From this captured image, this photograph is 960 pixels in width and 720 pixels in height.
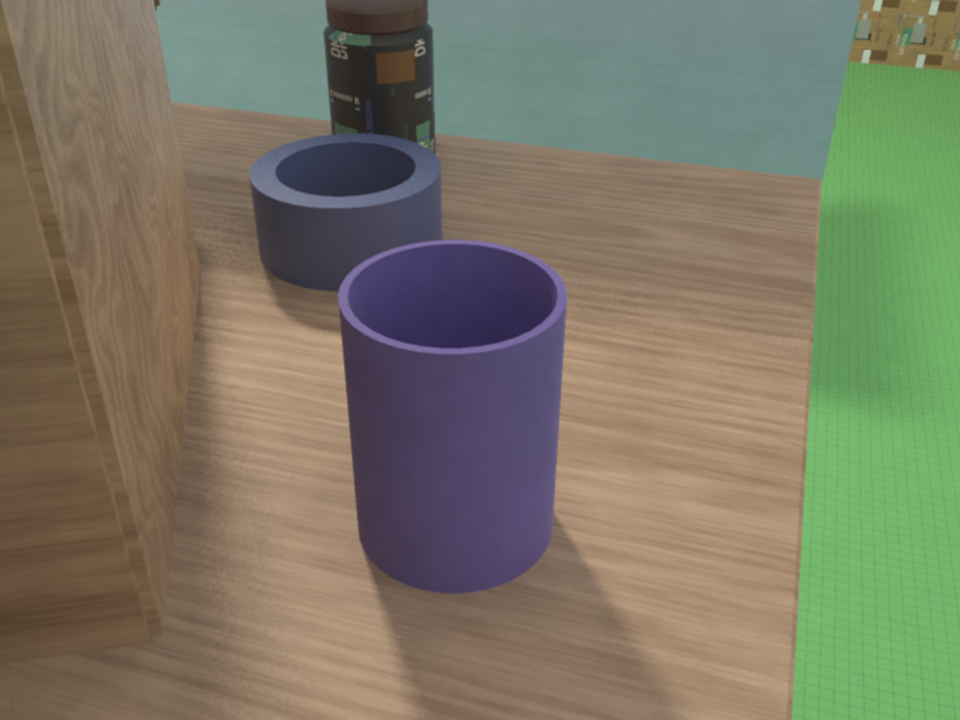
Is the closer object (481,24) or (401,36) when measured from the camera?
(401,36)

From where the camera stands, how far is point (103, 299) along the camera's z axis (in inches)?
11.30

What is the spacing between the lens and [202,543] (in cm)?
36.3

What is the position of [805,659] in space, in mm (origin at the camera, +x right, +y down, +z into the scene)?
(418, 385, 1263)

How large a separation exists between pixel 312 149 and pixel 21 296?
1.082 feet

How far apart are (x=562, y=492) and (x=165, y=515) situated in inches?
5.89

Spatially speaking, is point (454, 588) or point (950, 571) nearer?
point (454, 588)

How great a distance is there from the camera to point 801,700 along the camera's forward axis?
121.0 cm

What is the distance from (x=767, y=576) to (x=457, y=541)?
0.371 feet

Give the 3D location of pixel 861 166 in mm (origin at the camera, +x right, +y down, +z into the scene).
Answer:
(1018, -516, 2623)

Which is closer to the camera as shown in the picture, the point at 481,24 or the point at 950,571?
the point at 481,24

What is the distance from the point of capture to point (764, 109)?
0.80m

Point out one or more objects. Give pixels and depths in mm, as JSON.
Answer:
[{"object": "mug", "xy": [453, 410], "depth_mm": 299}]

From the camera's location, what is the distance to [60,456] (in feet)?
0.91

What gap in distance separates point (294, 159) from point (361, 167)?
0.04m

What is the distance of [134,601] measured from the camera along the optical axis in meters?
0.31

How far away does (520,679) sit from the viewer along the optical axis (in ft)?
1.03

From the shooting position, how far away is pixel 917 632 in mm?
1300
